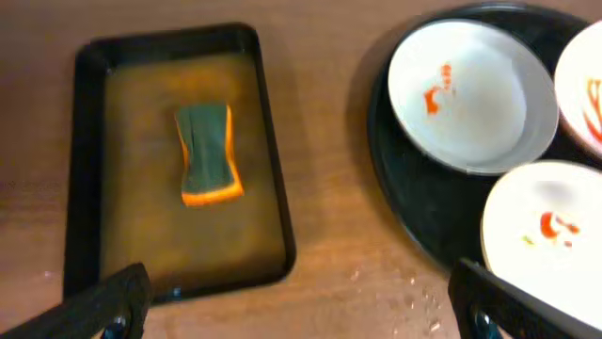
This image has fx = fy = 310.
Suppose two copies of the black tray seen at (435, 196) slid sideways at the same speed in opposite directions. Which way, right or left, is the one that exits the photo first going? Right
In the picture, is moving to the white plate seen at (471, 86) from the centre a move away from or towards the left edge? Away from
